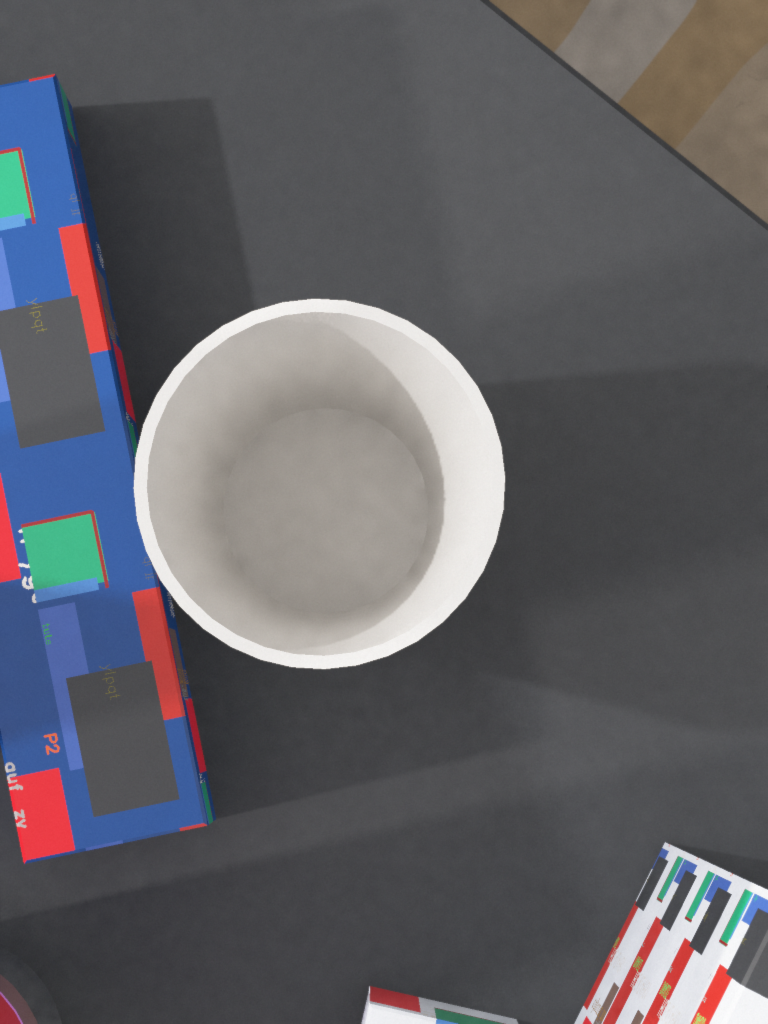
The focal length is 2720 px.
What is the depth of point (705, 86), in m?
1.341
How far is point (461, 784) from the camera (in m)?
0.715
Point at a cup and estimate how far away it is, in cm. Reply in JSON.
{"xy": [319, 483], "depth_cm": 71.7}
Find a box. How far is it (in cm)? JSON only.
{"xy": [77, 528], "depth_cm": 68.1}
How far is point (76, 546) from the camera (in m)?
0.680
